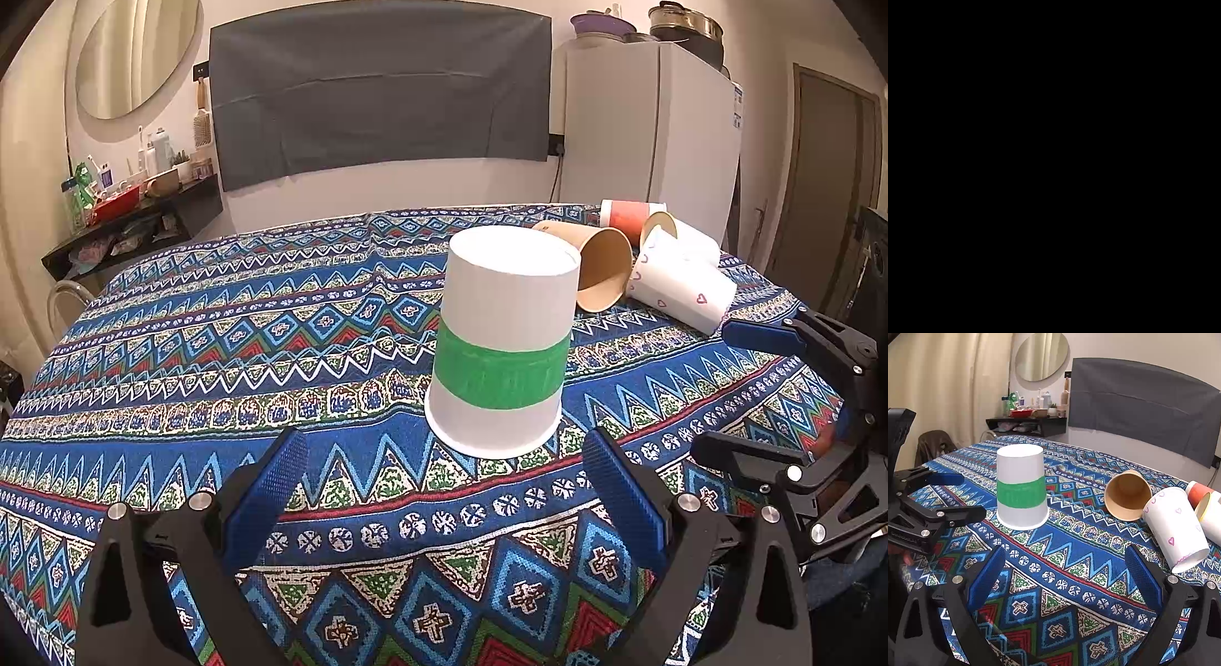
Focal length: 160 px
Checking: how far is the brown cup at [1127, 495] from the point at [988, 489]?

Approximately 0.24 metres

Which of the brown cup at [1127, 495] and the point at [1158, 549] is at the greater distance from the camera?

The brown cup at [1127, 495]

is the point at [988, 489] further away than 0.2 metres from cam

Yep

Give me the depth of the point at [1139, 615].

Approximately 0.10 metres

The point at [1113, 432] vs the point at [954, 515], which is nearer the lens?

The point at [954, 515]

